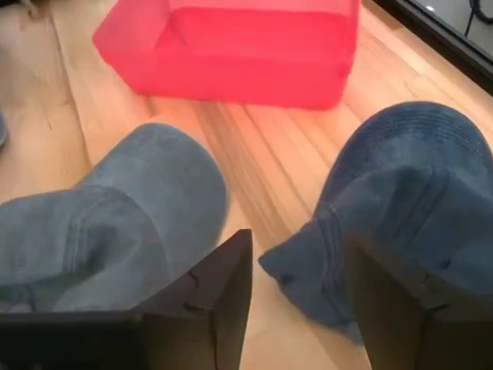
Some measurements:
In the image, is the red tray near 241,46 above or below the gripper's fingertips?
above
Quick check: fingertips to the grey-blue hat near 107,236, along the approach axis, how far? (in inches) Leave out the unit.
3.9
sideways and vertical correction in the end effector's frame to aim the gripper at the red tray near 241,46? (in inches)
1.8 left, 2.9 up
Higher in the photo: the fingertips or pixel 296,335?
the fingertips
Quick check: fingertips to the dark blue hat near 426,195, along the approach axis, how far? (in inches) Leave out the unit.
4.3
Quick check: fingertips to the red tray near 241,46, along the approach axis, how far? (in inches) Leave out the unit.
13.5
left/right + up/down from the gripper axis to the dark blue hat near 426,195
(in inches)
3.7 right, 1.1 down
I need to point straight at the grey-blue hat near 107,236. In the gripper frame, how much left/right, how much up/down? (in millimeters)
120 left, 53 down
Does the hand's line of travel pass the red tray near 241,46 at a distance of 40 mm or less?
no
